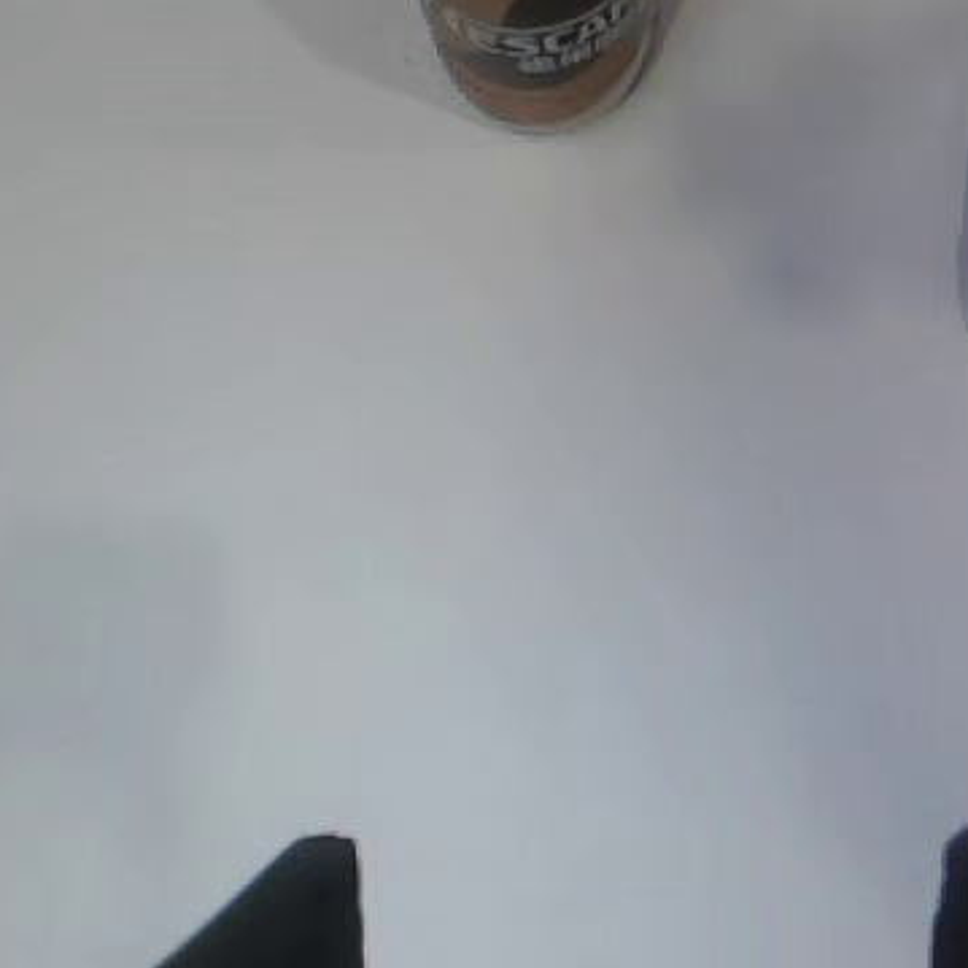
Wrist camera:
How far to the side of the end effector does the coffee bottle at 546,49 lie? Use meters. 0.021 meters to the left
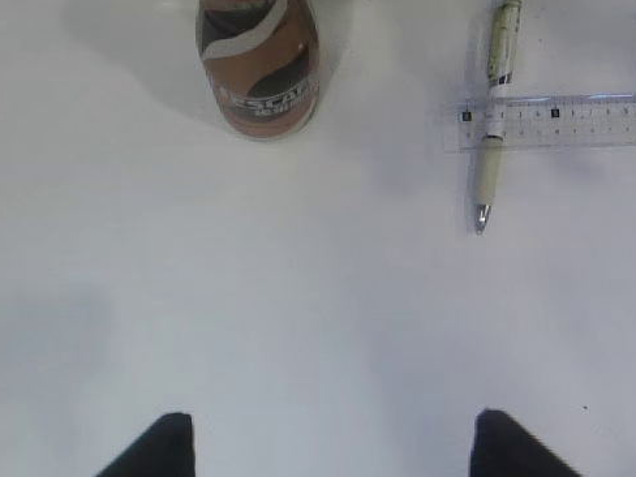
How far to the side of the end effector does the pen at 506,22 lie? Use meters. 0.102 meters to the right
